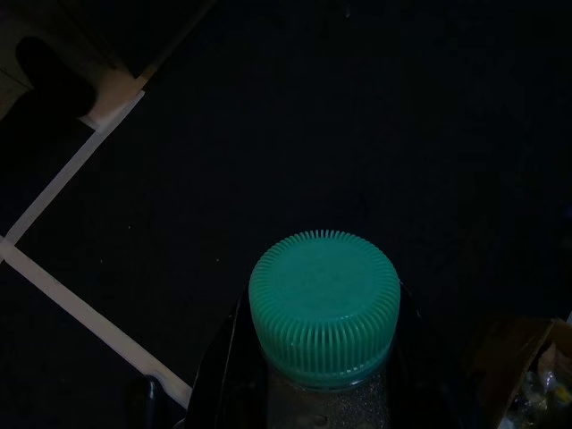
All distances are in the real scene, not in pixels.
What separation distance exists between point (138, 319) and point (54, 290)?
0.157 meters

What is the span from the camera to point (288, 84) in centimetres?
67.7

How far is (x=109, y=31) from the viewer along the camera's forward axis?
0.564 m

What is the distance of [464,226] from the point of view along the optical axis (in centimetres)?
60.4

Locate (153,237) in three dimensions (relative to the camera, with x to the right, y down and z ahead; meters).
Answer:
(-0.228, 0.047, 0.624)

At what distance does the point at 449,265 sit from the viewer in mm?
590

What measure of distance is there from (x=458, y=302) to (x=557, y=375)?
5.76 inches

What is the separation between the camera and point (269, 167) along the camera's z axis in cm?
64.2

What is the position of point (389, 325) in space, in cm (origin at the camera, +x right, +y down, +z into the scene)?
(1.9, 2.2, 6.8)

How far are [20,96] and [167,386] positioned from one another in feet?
2.012

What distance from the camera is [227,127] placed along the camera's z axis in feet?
2.174

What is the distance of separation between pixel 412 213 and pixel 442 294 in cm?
13.9

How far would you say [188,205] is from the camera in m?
0.633

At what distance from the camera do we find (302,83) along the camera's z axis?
67.7 centimetres

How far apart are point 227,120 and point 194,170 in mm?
111

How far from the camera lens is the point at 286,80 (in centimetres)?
67.9

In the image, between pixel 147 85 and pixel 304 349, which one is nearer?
pixel 304 349

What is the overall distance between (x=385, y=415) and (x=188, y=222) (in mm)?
585

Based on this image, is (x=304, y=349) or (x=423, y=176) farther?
(x=423, y=176)

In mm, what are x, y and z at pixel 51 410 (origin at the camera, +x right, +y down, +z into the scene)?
(-370, 317, 575)
